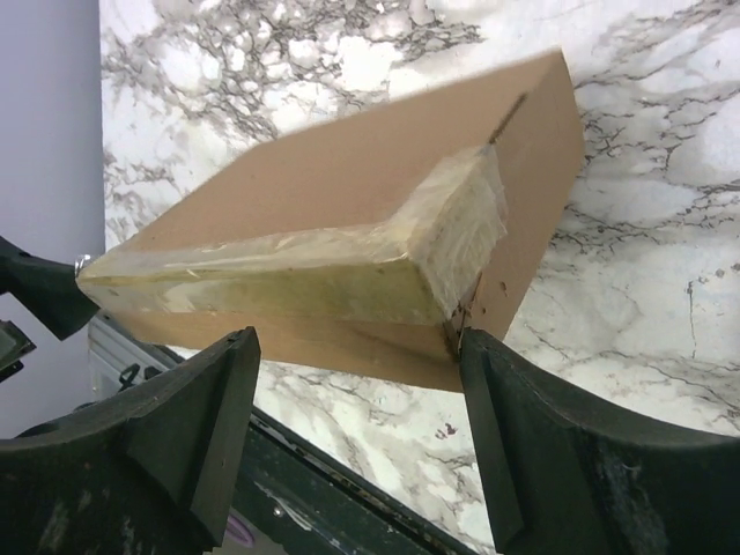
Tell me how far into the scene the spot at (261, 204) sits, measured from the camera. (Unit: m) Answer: 0.224 m.
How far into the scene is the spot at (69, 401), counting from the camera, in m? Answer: 0.761 m.
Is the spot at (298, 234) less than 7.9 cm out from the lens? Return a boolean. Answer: False
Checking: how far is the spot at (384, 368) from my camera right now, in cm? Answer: 17.0 cm.
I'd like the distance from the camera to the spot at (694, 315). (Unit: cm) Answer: 25.1 cm.
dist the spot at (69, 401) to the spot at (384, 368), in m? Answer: 0.806 m.
